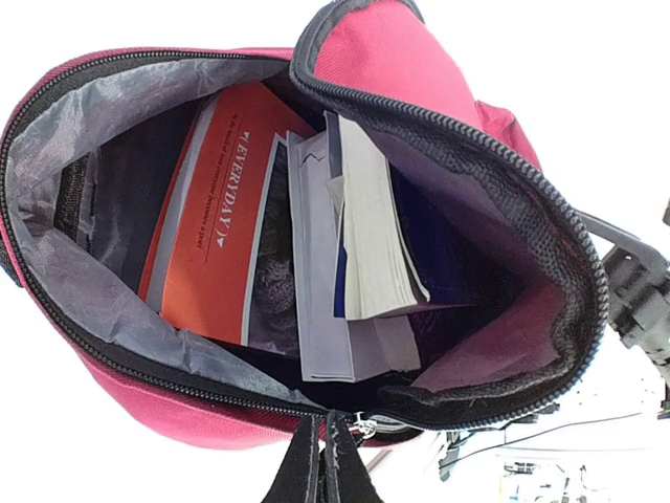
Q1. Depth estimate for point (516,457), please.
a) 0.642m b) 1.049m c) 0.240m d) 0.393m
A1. a

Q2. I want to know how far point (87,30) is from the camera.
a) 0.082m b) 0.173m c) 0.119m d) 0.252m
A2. b

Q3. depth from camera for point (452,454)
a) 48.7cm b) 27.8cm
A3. a

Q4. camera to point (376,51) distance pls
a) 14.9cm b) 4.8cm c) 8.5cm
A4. a

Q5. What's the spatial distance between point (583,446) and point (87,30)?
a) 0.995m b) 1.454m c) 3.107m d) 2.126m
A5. a

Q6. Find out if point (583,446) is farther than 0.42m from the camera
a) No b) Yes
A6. b

